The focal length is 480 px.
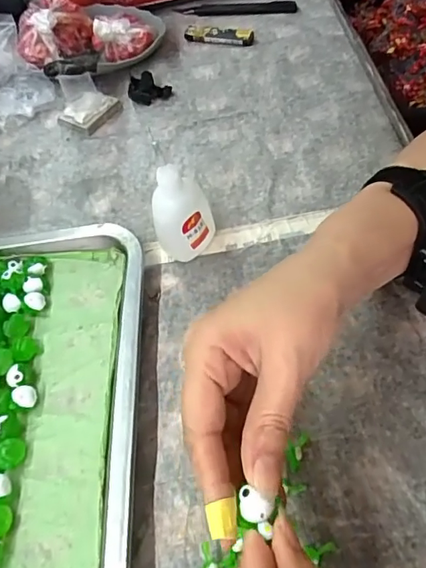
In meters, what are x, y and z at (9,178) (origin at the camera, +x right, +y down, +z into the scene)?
(-0.184, -0.097, 0.444)

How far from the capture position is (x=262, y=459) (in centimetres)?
21.0

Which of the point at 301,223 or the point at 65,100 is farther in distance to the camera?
the point at 65,100

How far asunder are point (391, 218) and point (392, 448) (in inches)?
5.08

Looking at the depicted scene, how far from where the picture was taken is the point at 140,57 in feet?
1.624

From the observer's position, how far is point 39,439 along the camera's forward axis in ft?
1.041

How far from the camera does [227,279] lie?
355mm

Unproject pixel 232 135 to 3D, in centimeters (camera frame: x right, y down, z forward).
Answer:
(1.8, -13.8, 43.2)

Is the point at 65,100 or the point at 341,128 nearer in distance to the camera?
the point at 341,128

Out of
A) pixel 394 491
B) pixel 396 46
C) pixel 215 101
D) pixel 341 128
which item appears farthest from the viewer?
pixel 396 46

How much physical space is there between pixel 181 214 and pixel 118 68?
253mm

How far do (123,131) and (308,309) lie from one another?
310 mm

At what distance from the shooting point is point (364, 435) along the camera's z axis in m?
0.287

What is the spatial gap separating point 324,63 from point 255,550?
43.1cm

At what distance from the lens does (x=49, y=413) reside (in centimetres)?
32.5

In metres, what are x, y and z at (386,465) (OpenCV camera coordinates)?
(0.096, 0.098, 0.278)

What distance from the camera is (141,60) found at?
0.501 metres

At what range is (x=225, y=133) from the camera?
43.5 cm

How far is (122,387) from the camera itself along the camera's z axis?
30.5cm

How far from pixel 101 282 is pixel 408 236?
217mm

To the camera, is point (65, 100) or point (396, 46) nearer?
point (65, 100)

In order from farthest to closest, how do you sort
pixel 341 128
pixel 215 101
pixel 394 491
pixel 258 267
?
1. pixel 215 101
2. pixel 341 128
3. pixel 258 267
4. pixel 394 491

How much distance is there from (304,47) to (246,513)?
446mm
